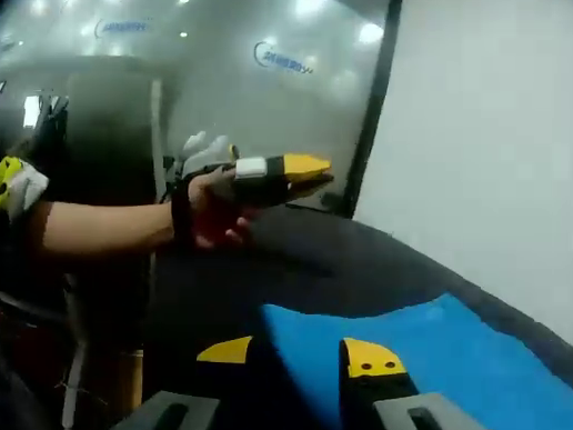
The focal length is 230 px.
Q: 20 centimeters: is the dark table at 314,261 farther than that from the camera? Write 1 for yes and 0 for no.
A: 1
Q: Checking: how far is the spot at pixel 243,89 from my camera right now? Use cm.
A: Approx. 75.3 centimeters.
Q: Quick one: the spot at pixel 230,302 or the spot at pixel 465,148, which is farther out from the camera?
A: The spot at pixel 465,148.
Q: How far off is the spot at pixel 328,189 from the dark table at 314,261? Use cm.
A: Approx. 69.0 centimeters.
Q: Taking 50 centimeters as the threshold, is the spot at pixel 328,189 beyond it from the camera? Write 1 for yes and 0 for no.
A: 1
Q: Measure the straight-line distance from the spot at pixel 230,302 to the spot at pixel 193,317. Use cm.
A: Approx. 4.1 centimeters.
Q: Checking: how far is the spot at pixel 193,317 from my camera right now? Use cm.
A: Approx. 16.0 centimeters.
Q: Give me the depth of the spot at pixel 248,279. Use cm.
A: Approx. 24.5 centimeters.
